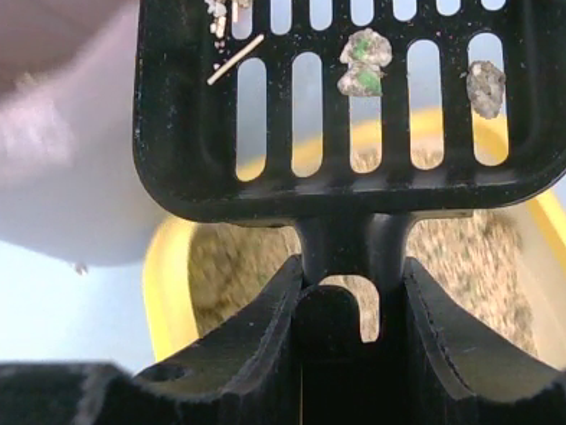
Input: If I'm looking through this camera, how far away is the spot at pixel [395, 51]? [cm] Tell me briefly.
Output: The spot at pixel [395, 51] sits about 13.5 cm away.
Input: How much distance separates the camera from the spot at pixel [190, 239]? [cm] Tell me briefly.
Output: Depth: 32.1 cm.
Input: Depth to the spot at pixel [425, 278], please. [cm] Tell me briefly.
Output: It's roughly 12.2 cm from the lens.
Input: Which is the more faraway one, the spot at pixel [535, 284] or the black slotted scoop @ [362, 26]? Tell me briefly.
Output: It would be the spot at pixel [535, 284].
